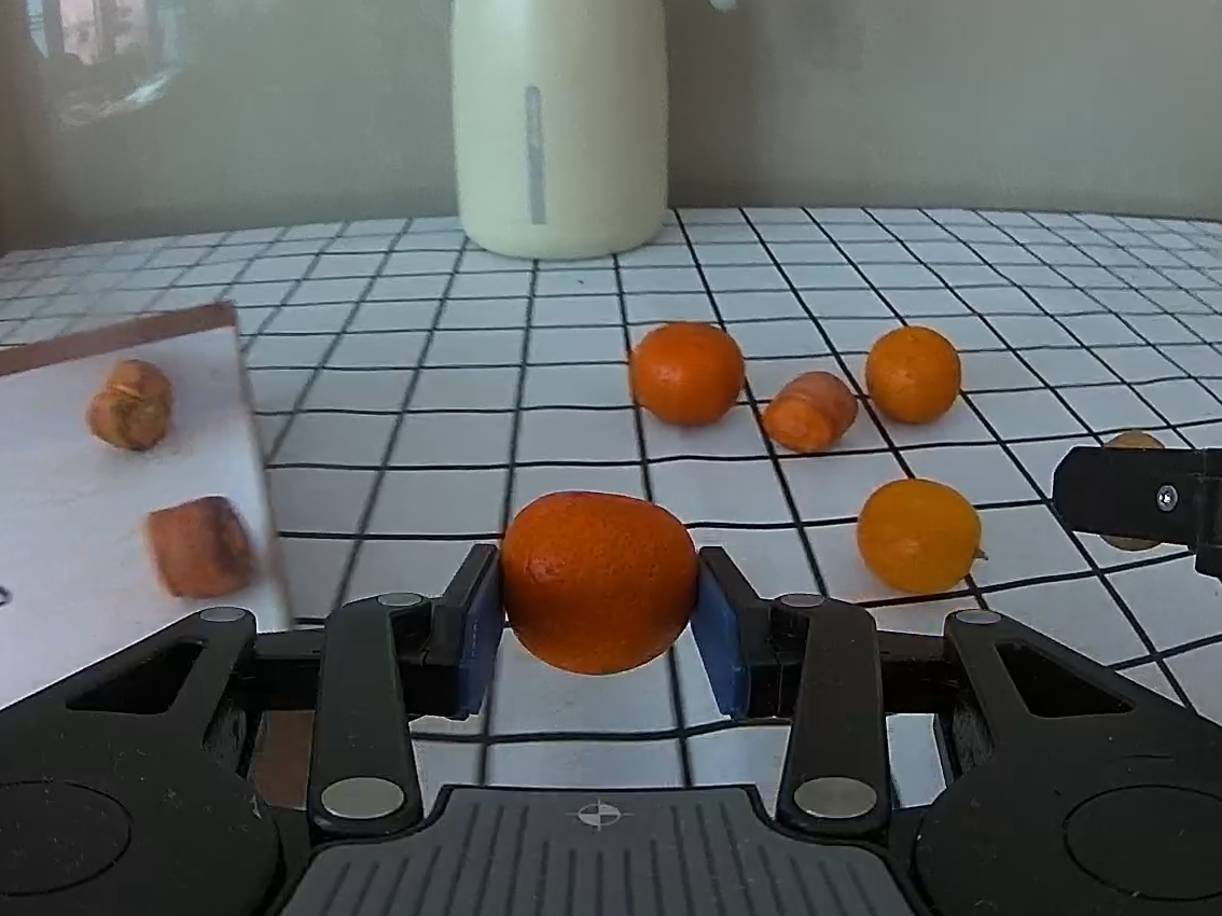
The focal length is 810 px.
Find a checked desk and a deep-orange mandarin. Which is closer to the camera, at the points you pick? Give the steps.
Checked desk: pixel (1084, 317), depth ~ 39.3 cm
Deep-orange mandarin: pixel (597, 580), depth ~ 13.0 cm
Comparison: 13.0 < 39.3
Closer to the camera: deep-orange mandarin
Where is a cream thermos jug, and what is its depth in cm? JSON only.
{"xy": [561, 57], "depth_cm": 41.8}
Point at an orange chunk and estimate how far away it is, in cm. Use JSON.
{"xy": [809, 411], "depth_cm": 27.3}
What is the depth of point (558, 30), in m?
0.413
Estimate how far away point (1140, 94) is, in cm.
55.4
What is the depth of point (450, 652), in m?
0.100
